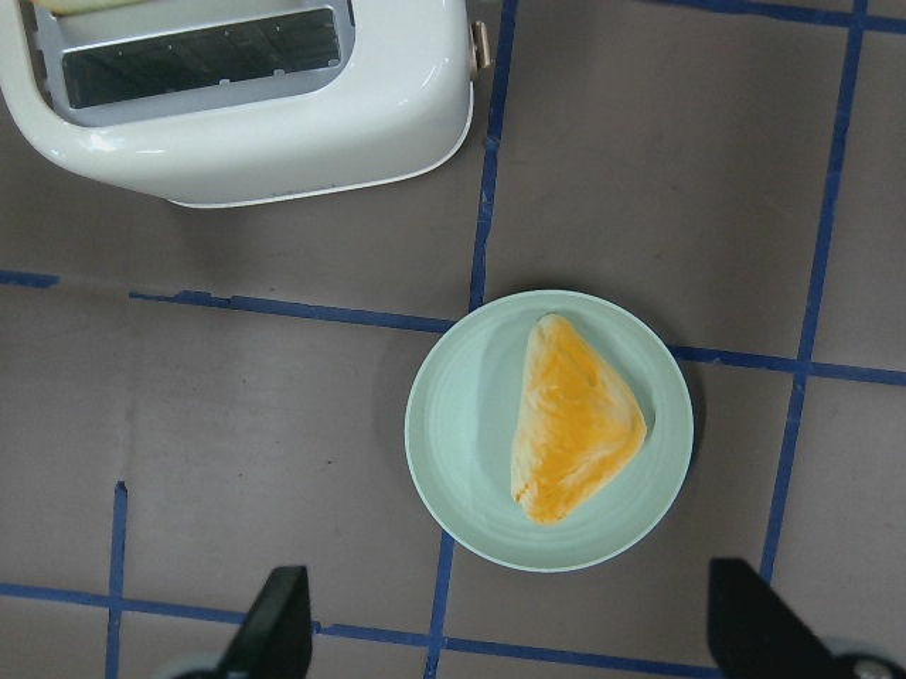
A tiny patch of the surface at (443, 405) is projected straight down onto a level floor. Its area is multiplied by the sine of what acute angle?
76°

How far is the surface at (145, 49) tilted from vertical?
11°

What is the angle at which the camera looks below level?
83°

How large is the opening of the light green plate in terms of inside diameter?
7 inches

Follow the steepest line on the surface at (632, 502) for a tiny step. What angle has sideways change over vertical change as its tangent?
77°

